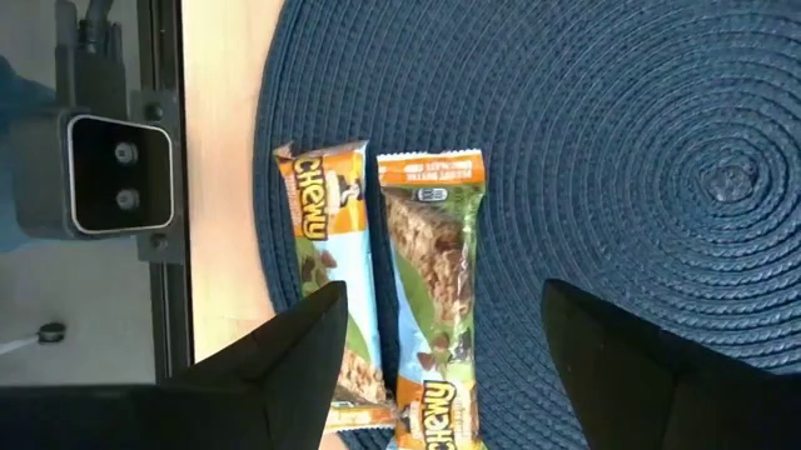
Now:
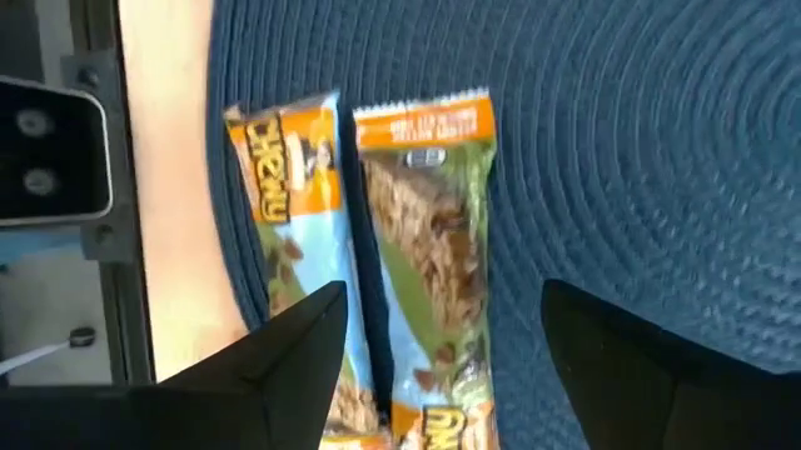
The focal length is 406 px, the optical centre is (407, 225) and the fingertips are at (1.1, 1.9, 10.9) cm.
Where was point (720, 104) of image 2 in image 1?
[643, 166]
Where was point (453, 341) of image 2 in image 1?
[448, 332]
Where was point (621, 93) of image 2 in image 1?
[576, 154]
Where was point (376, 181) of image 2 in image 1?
[394, 211]
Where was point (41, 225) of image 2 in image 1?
[119, 234]
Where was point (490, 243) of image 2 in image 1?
[477, 260]
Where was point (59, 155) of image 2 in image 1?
[134, 176]
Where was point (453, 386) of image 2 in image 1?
[447, 367]
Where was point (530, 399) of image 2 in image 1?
[502, 379]
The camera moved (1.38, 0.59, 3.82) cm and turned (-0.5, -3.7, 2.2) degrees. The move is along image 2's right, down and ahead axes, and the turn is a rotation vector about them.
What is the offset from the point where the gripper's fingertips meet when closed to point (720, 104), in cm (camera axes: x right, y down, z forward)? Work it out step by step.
Match in image 1: (643, 166)
Lens distortion: small
Corrected for the turn = (643, 166) rotated by (0.5, 3.7, -2.2) degrees = (677, 150)
Parallax in y = 150 − 104 = 46 px
Pixels from centre = 150 − 225 = -75 px
Depth = (focal length × move down − pixels from centre × move ahead) / parallax = (406 × 0.59 − (-75) × 3.82) / 46 = (239.54 − (-286.5)) / 46 = 526.04 / 46 = 11.4 cm
Right of the camera = (x − centre x) × depth / focal length = (720 − 407) × 11.4 / 406 = 8.8 cm
Down from the camera = (y − centre y) × depth / focal length = (104 − 225) × 11.4 / 406 = -3.4 cm
Offset = (right, down, depth) − fingertips = (8.8, -3.4, 11.4) − (1.1, 1.9, 10.9) = (7.7, -5.3, 0.5) cm
Between the fingers? no
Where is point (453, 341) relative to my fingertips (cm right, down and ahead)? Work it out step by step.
Match in image 1: (448, 332)
Lens distortion: small
Corrected for the turn = (448, 332) rotated by (0.5, 3.7, -2.2) degrees = (479, 327)
Parallax in x = 479 − 453 = 26 px
Pixels from centre = 479 − 407 = 72 px
Depth = (focal length × move right − pixels from centre × move ahead) / parallax = (406 × 1.38 − 72 × 3.82) / 26 = (560.28 − 275.04) / 26 = 285.24 / 26 = 11.0 cm
Right of the camera = (x − centre x) × depth / focal length = (453 − 407) × 11.0 / 406 = 1.2 cm
Down from the camera = (y − centre y) × depth / focal length = (341 − 225) × 11.0 / 406 = 3.1 cm
Offset = (right, down, depth) − fingertips = (1.2, 3.1, 11.0) − (1.1, 1.9, 10.9) = (0.1, 1.2, 0.1) cm
Between the fingers? maybe
